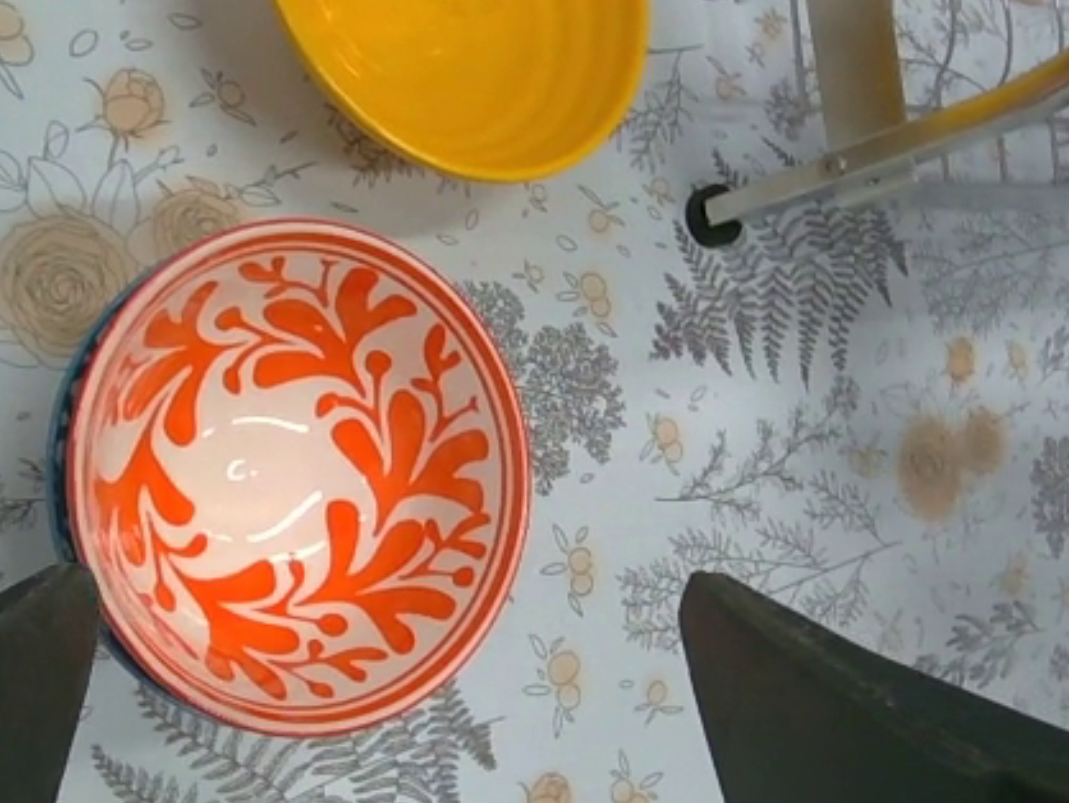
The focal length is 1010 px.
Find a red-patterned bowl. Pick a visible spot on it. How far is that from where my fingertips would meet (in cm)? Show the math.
Where the fingertips would meet: pixel (387, 591), depth: about 14.9 cm
Red-patterned bowl: pixel (300, 466), depth: about 26.8 cm
Ahead = object depth - fingertip depth = 26.8 - 14.9 = 11.9 cm
Right of the fingertips: about -2.4 cm
Down from the fingertips: about -1.9 cm
Straight-line distance = sqrt(ahead^2 + right^2 + down^2) = sqrt(11.9^2 + (-2.4)^2 + (-1.9)^2) = 12.3 cm
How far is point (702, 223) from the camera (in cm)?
37.6
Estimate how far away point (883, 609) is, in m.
0.42
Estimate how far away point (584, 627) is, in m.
0.34
